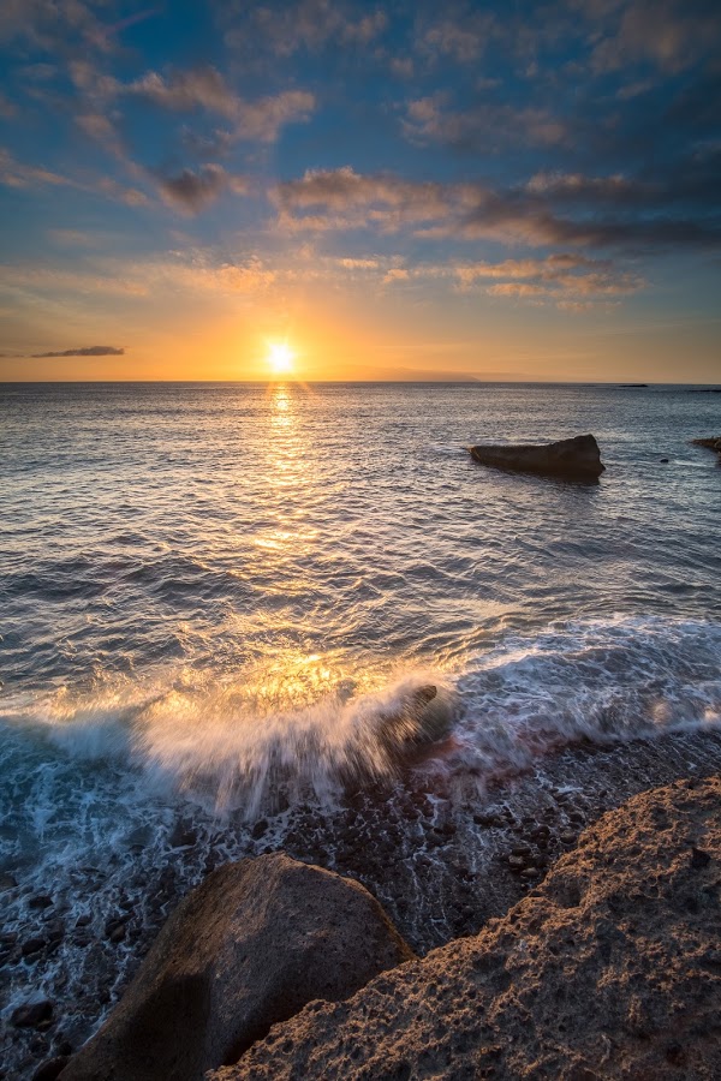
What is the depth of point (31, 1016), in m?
3.915
